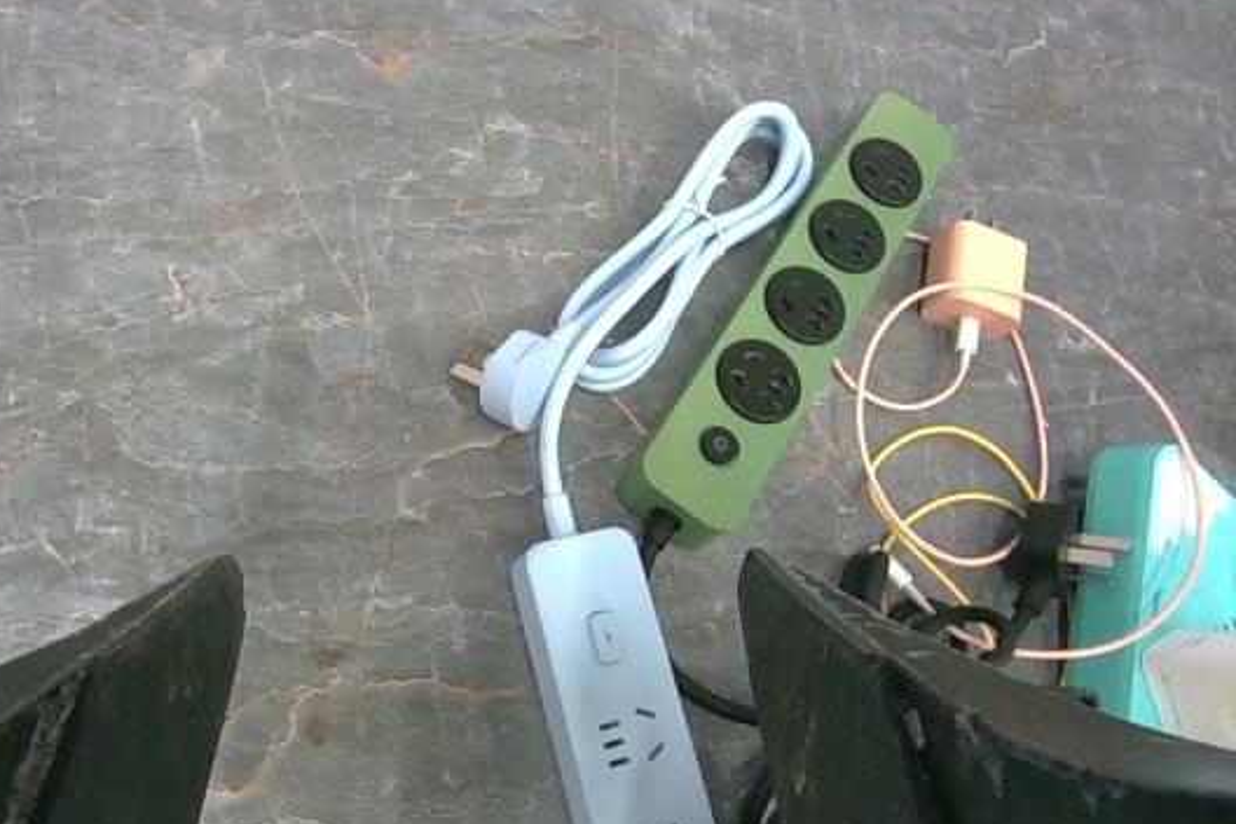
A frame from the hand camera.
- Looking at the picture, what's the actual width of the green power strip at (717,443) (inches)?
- Something like 1.7 in.
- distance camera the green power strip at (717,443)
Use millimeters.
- Depth: 355 mm.
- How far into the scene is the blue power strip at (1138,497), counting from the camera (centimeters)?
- It's 39.5 cm away.
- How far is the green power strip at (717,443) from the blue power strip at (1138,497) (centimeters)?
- Around 19.9 cm, point to point.
